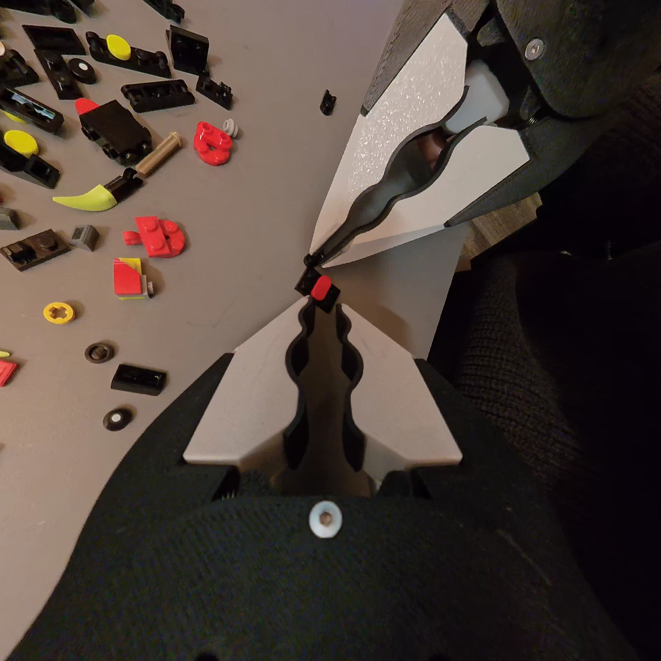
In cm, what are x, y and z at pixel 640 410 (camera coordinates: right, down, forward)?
(15.1, 3.9, 13.5)

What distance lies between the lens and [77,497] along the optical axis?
0.10 metres

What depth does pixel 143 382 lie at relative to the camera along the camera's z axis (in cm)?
10.8

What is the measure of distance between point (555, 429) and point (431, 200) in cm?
13.4

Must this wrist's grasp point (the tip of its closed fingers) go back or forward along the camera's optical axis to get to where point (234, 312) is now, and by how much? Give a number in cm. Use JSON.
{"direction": "back", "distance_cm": 2.0}

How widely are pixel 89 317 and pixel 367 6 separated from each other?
0.971 ft

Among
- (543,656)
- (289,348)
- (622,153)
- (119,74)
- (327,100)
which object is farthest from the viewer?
(622,153)

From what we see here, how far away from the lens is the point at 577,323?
18.4 cm

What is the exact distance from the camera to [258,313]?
0.14 meters

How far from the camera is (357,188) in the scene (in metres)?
0.13

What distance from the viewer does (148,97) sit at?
0.12m

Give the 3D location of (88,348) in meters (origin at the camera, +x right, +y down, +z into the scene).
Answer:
(-0.088, 0.006, 0.101)

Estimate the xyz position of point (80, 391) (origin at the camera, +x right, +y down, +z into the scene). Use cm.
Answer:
(-9.0, 2.2, 10.0)

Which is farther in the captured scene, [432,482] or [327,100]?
[327,100]

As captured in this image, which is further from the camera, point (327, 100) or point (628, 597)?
point (327, 100)

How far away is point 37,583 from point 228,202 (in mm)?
159

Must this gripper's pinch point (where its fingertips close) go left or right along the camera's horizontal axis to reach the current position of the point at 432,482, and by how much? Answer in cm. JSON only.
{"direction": "right", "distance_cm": 2.2}

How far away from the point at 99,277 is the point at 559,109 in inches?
7.43

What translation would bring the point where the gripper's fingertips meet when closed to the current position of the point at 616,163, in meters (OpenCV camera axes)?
(0.233, -0.122, 0.073)

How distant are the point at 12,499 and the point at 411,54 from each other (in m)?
0.21

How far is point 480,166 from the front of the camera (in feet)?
0.39

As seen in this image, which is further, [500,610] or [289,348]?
[289,348]

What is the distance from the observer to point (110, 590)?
0.04 metres

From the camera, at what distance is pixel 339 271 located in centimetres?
17.0

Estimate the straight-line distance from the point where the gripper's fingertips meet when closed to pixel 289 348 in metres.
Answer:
0.06

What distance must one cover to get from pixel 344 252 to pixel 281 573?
0.13m

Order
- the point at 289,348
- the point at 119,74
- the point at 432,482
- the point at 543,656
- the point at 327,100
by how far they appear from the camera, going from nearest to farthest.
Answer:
the point at 543,656
the point at 432,482
the point at 289,348
the point at 119,74
the point at 327,100
